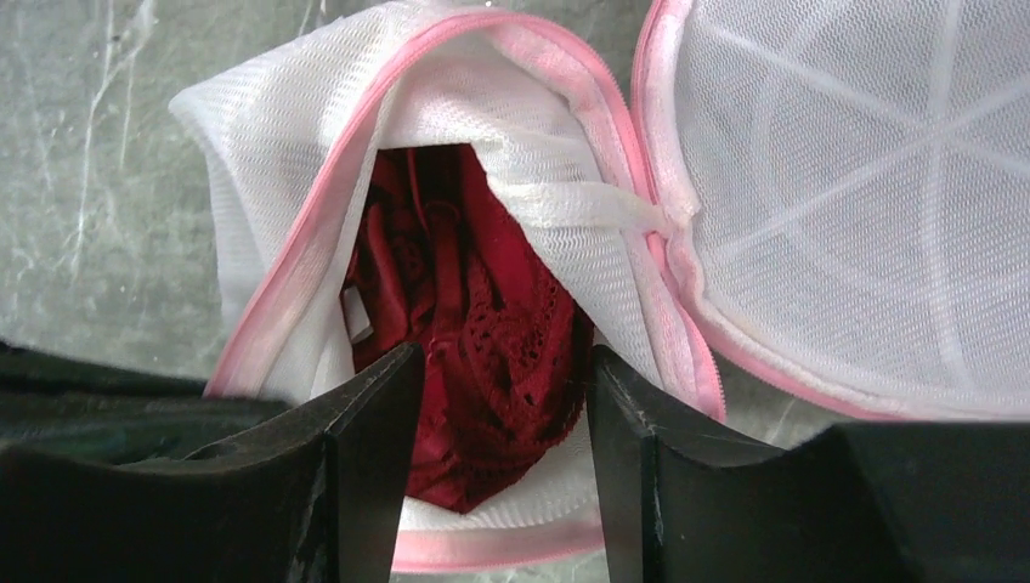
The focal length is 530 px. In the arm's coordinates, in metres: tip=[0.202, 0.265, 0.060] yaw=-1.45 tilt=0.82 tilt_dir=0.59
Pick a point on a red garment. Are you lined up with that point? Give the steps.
Red garment: pixel (463, 294)
Spot straight below the gripper: (504, 355)
Error right in the image ≈ -0.012 m
Error up in the image ≈ 0.017 m
Image right, in the arm's axes = (cos(yaw), sin(yaw)) = (cos(-1.45), sin(-1.45)) = (0.121, -0.993)
Image up, in the arm's axes = (-sin(yaw), cos(yaw)) = (0.993, 0.121)
Move = error right × image right + error up × image up = -0.012 × (0.121, -0.993) + 0.017 × (0.993, 0.121) = (0.015, 0.014) m
New position = tip + move = (0.202, 0.265) + (0.015, 0.014) = (0.217, 0.279) m
Distance to move = √(0.015² + 0.014²) = 0.021 m
Lined up (within 0.02 m)? 0.021 ≥ 0.02, so no
